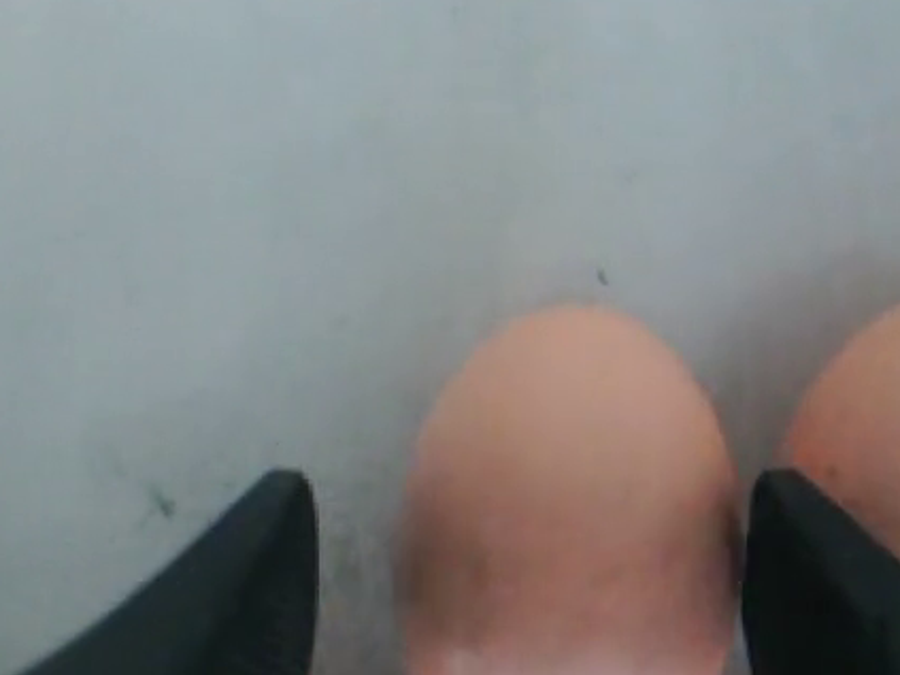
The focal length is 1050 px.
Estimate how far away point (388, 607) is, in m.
0.16
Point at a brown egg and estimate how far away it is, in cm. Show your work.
Pixel: (571, 544)
Edge pixels: (396, 554), (734, 568)
Size in the image = √((734 - 396)² + (568 - 554)²) = 338 px
True size ≈ 3.9 cm
Distance from the camera = focal length × true size / size in the image = 1050 × 3.9 / 338 = 12.1 cm
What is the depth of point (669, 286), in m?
0.16
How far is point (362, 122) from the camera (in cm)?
15.5
